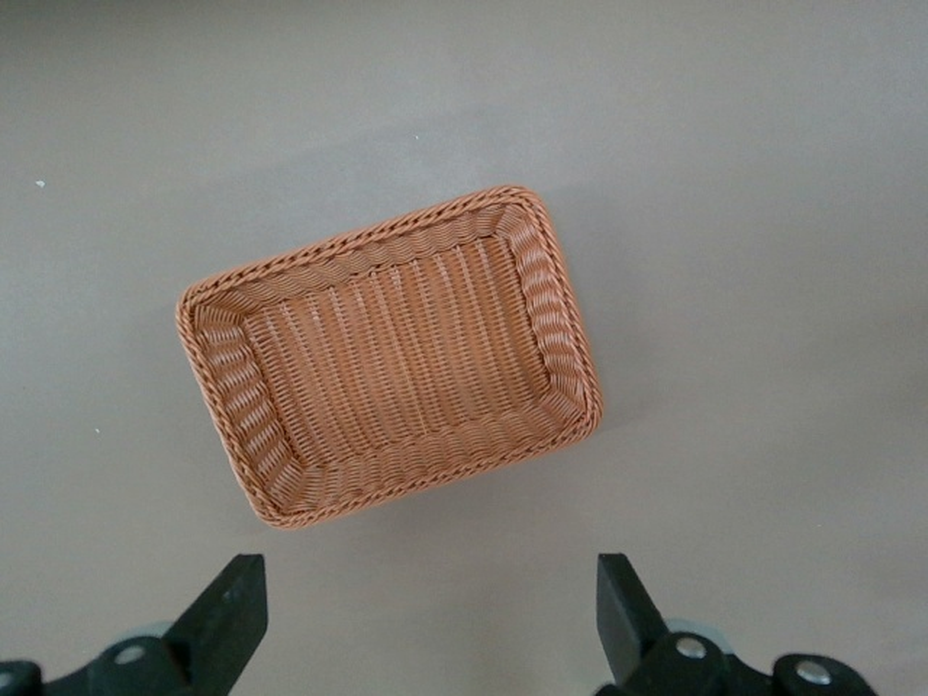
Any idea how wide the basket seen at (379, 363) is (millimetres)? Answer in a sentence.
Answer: To fit around the basket seen at (379, 363), the fingers should spread 241 millimetres.
